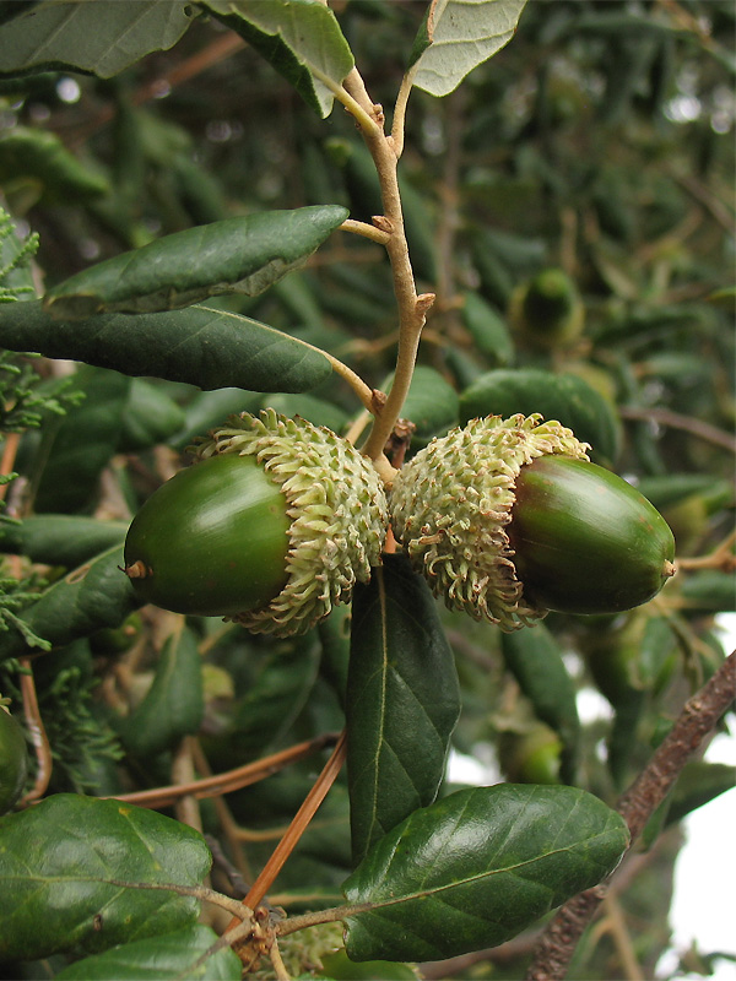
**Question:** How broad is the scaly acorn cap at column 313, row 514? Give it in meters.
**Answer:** 0.024 m

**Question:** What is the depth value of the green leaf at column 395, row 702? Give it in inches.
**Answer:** 6.5 in

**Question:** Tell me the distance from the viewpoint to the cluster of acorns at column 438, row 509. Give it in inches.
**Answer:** 6.4 in

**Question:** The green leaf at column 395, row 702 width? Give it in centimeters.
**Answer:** 1.4 cm

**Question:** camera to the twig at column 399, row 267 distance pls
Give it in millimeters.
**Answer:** 157 mm

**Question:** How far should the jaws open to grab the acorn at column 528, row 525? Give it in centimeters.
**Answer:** 2.5 cm

